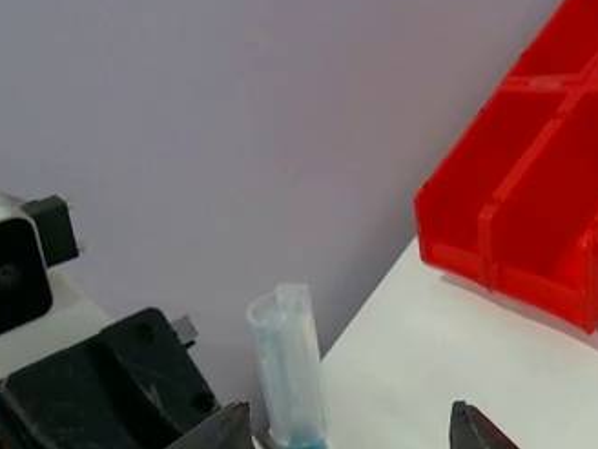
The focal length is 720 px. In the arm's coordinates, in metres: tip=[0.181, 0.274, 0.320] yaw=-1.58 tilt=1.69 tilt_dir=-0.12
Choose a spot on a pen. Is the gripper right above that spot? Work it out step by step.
Pen: pixel (281, 323)
Going straight down, the gripper lands: below the picture
Gap right in the picture: about 0.014 m
Gap up in the picture: about -0.005 m, after correcting for the viewing angle (in raw pixels, the point is above the landing spot)
Picture right, in the arm's axes = (cos(yaw), sin(yaw)) = (cos(-1.58), sin(-1.58)) = (-0.009, -1.000)
Picture up, in the arm's axes = (-sin(yaw), cos(yaw)) = (1.000, -0.009)
Move = gap right * picture right + gap up * picture up = 0.014 * (-0.009, -1.000) + (-0.005) * (1.000, -0.009) = (-0.005, -0.014) m
New position = tip + move = (0.181, 0.274) + (-0.005, -0.014) = (0.176, 0.260) m
Distance to move = sqrt((-0.005)^2 + (-0.014)^2) = 0.015 m
Lined up (within 0.02 m)? 0.015 < 0.02, so yes
